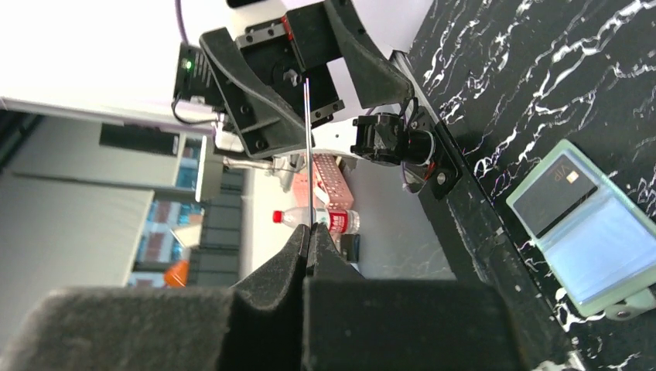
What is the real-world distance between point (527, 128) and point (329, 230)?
547 mm

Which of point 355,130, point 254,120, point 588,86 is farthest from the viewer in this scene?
point 355,130

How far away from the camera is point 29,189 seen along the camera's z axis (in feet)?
9.300

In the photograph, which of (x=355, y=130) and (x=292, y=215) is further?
(x=292, y=215)

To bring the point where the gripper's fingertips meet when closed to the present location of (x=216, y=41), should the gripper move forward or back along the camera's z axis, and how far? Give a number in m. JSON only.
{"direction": "forward", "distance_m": 0.095}

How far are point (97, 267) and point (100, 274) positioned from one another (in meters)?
0.077

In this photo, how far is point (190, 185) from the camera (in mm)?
3280

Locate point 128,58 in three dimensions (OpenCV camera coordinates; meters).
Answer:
(-0.433, -0.283, 0.719)

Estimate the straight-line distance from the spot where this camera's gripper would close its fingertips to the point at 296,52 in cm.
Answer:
20.0

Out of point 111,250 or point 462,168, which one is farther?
point 111,250

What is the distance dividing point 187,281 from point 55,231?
133.5cm

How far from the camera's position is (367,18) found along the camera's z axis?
0.732 meters

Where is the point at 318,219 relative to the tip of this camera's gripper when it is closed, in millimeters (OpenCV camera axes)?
(-18, 59, 705)

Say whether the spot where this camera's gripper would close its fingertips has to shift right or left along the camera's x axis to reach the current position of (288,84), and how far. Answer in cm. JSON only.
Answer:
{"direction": "left", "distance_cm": 2.7}

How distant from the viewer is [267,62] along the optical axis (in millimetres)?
292

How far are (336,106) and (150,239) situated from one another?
3.085 meters

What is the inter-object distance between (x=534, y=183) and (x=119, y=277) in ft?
10.023

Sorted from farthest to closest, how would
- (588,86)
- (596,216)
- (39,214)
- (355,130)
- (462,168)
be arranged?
(39,214) > (355,130) > (462,168) > (588,86) > (596,216)

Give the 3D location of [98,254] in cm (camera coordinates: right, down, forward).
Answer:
(-187.5, 53.6, 270.7)

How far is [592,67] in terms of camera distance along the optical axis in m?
0.354

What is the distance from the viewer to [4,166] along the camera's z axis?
2.886 metres

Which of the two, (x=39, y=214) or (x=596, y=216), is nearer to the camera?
(x=596, y=216)

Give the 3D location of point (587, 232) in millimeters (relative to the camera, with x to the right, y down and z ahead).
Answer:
(257, 43, 330)

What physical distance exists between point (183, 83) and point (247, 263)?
2.357 metres

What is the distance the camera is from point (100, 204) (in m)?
2.933

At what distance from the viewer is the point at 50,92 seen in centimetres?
75.2

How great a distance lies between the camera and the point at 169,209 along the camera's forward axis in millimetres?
3112
